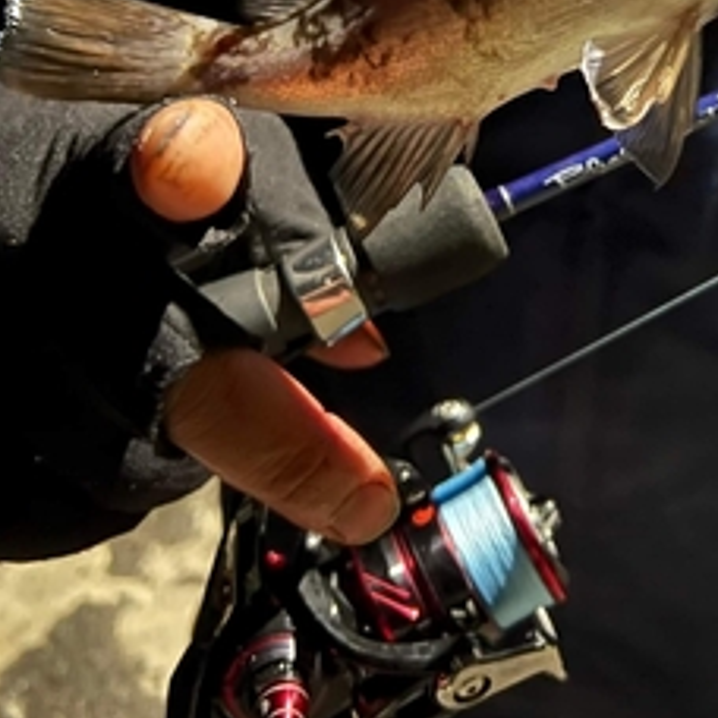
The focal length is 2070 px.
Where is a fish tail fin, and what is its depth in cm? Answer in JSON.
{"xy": [96, 42], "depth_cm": 42.5}
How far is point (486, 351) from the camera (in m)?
0.526
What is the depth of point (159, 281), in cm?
46.5
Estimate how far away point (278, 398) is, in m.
0.465
